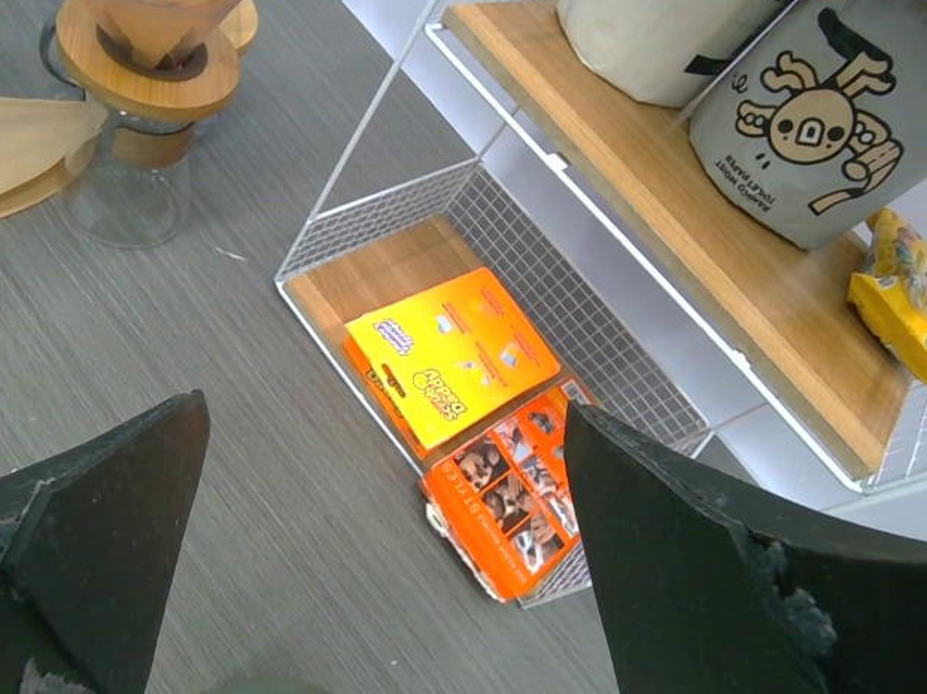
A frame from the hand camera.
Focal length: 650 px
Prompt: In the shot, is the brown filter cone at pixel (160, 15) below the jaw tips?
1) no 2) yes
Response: 1) no

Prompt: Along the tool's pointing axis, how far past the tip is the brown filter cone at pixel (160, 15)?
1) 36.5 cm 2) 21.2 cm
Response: 2) 21.2 cm

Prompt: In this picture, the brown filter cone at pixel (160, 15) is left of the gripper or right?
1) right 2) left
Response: 2) left

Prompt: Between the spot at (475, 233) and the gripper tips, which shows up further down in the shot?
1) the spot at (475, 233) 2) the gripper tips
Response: 2) the gripper tips

